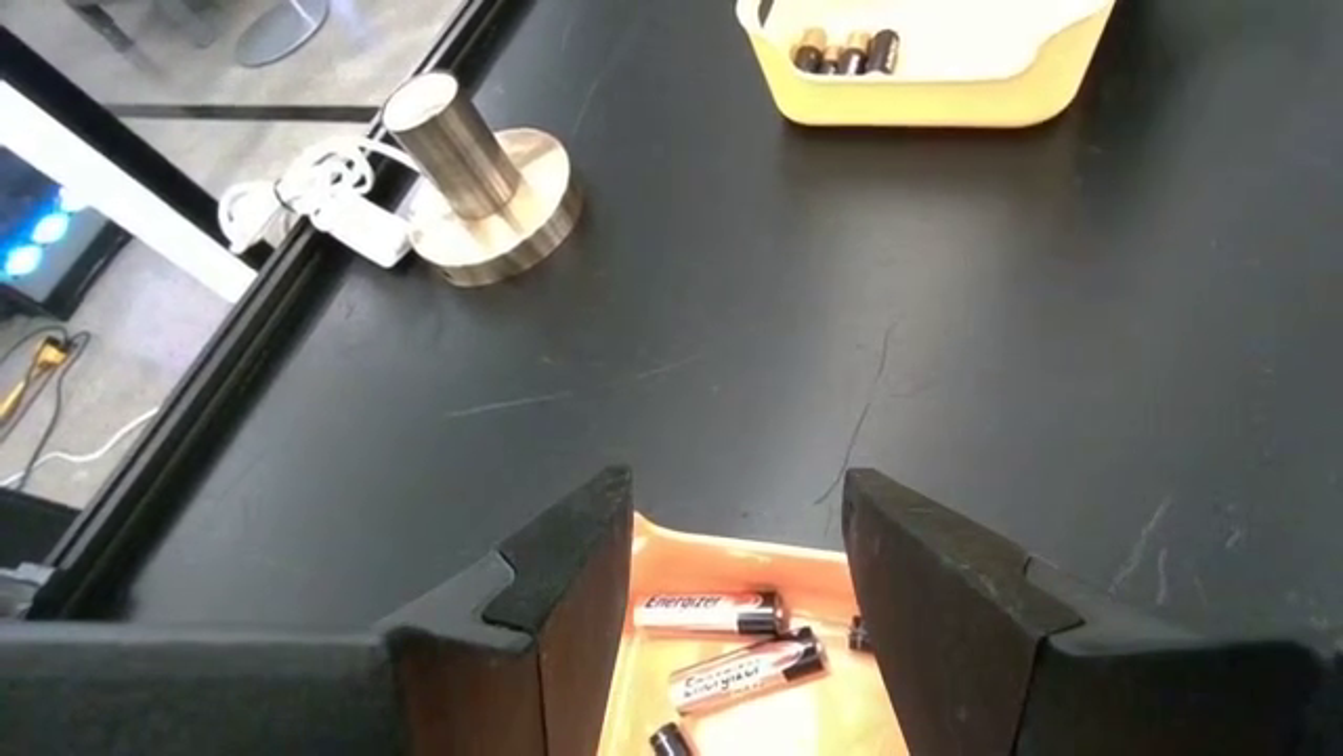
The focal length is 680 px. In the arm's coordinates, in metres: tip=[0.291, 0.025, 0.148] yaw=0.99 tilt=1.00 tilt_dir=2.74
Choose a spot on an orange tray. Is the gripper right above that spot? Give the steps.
Orange tray: at (827, 715)
Where the gripper would land: (834, 697)
Error right in the picture ≈ -0.003 m
Error up in the picture ≈ -0.005 m
Picture right, in the arm's axes = (cos(yaw), sin(yaw)) = (cos(0.99), sin(0.99)) = (0.549, 0.836)
Picture up, in the arm's axes = (-sin(yaw), cos(yaw)) = (-0.836, 0.549)
Move = error right × picture right + error up × picture up = -0.003 × (0.549, 0.836) + (-0.005) × (-0.836, 0.549) = (0.003, -0.005) m
New position = tip + move = (0.291, 0.025) + (0.003, -0.005) = (0.294, 0.020) m
Distance to move = √(0.003² + (-0.005)²) = 0.006 m
Lined up (within 0.02 m)? 0.006 < 0.02, so yes
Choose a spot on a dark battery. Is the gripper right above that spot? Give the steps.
Dark battery: at (884, 51)
Where the gripper would land: (834, 697)
Error right in the picture ≈ 0.075 m
Error up in the picture ≈ 0.327 m
Picture right, in the arm's axes = (cos(yaw), sin(yaw)) = (cos(0.99), sin(0.99)) = (0.549, 0.836)
Picture up, in the arm's axes = (-sin(yaw), cos(yaw)) = (-0.836, 0.549)
Move = error right × picture right + error up × picture up = 0.075 × (0.549, 0.836) + 0.327 × (-0.836, 0.549) = (-0.232, 0.242) m
New position = tip + move = (0.291, 0.025) + (-0.232, 0.242) = (0.059, 0.267) m
Distance to move = √((-0.232)² + 0.242²) = 0.335 m
Lined up (within 0.02 m)? 0.335 ≥ 0.02, so no
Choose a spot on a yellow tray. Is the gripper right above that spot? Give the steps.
Yellow tray: at (1018, 91)
Where the gripper would land: (834, 697)
Error right in the picture ≈ 0.128 m
Error up in the picture ≈ 0.260 m
Picture right, in the arm's axes = (cos(yaw), sin(yaw)) = (cos(0.99), sin(0.99)) = (0.549, 0.836)
Picture up, in the arm's axes = (-sin(yaw), cos(yaw)) = (-0.836, 0.549)
Move = error right × picture right + error up × picture up = 0.128 × (0.549, 0.836) + 0.260 × (-0.836, 0.549) = (-0.147, 0.250) m
New position = tip + move = (0.291, 0.025) + (-0.147, 0.250) = (0.144, 0.275) m
Distance to move = √((-0.147)² + 0.250²) = 0.290 m
Lined up (within 0.02 m)? 0.290 ≥ 0.02, so no
